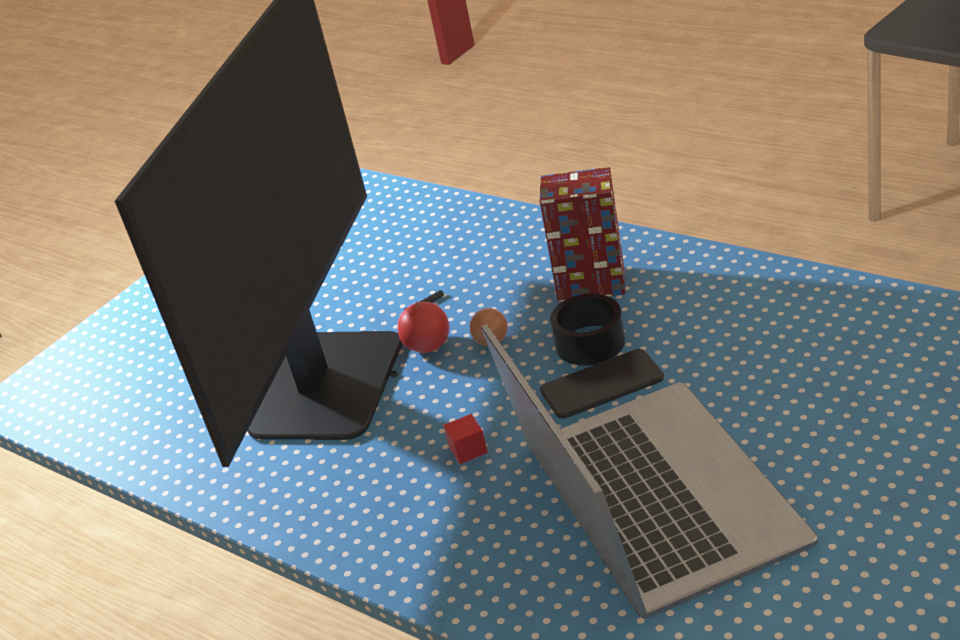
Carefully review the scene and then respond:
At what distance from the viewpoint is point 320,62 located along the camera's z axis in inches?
68.54

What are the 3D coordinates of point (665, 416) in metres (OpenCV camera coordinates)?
(0.224, 0.117, 1.561)

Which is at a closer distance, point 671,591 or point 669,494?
point 671,591

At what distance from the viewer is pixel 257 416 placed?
67.39 inches

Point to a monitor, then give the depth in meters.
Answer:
(260, 242), 1.551 meters

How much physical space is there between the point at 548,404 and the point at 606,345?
0.370 ft

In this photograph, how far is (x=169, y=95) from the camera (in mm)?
4323

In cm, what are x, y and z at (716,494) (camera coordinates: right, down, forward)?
(26.4, 19.5, 144.1)

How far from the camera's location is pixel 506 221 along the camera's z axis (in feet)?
6.60

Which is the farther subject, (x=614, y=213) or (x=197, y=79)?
(x=197, y=79)

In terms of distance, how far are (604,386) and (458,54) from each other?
105.37 inches

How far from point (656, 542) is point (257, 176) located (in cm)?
63.5

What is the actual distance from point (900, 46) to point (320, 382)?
1579 mm

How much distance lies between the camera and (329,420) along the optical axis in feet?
5.50

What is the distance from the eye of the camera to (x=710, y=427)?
5.022ft

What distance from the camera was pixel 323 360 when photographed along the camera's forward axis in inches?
69.12

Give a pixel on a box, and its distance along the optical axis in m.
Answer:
[582,233], 1.742 m

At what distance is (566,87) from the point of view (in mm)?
3831

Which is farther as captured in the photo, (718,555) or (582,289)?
(582,289)
